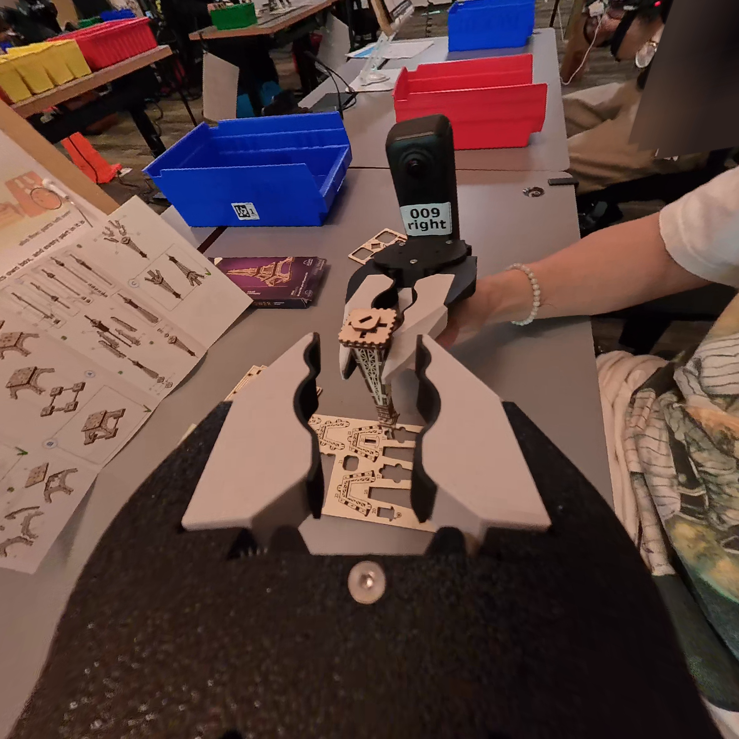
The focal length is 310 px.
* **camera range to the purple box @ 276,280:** 435 mm.
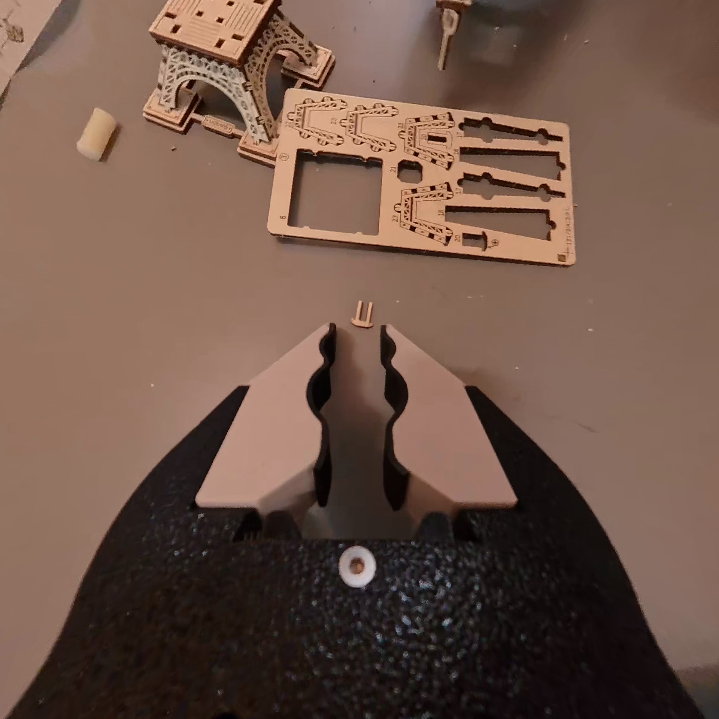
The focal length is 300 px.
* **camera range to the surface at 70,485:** 140 mm.
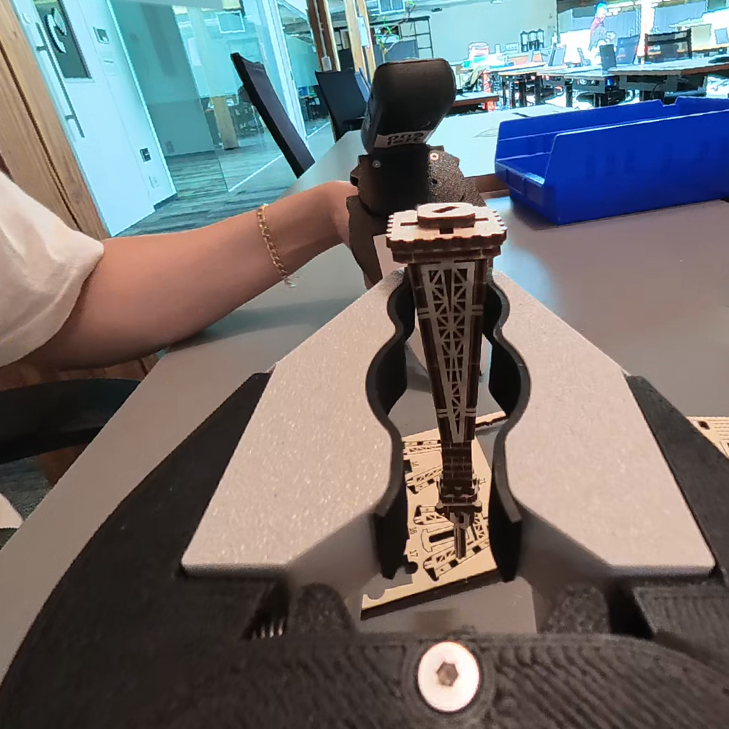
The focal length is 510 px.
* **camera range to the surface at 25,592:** 251 mm.
